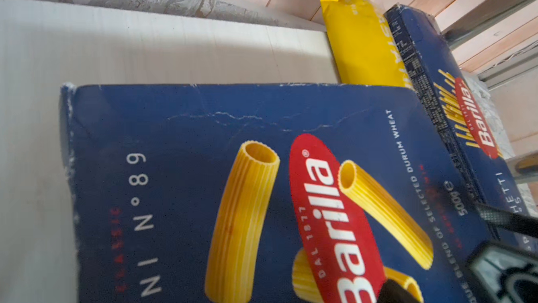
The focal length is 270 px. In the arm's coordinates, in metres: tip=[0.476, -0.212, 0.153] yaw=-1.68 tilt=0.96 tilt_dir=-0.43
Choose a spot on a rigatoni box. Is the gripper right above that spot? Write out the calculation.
Rigatoni box: at (243, 224)
Spot straight below the gripper: (242, 295)
Error right in the picture ≈ -0.002 m
Error up in the picture ≈ 0.022 m
Picture right, in the arm's axes = (cos(yaw), sin(yaw)) = (cos(-1.68), sin(-1.68)) = (-0.109, -0.994)
Picture up, in the arm's axes = (-sin(yaw), cos(yaw)) = (0.994, -0.109)
Move = error right × picture right + error up × picture up = -0.002 × (-0.109, -0.994) + 0.022 × (0.994, -0.109) = (0.022, 0.000) m
Goal = tip + move = (0.476, -0.212) + (0.022, 0.000) = (0.498, -0.212) m
Length of the move = √(0.022² + 0.000²) = 0.022 m
Lined up (within 0.02 m)? 0.022 ≥ 0.02, so no
